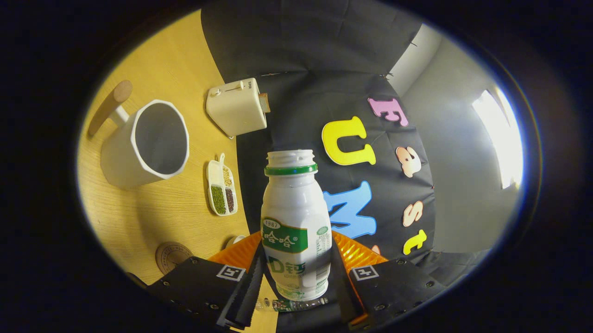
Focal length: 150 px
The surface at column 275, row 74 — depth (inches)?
41.2
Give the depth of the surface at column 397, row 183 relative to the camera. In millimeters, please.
857
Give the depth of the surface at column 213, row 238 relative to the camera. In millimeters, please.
340
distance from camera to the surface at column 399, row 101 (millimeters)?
1122
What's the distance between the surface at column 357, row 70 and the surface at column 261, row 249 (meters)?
1.690
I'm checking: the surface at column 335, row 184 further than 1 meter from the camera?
no
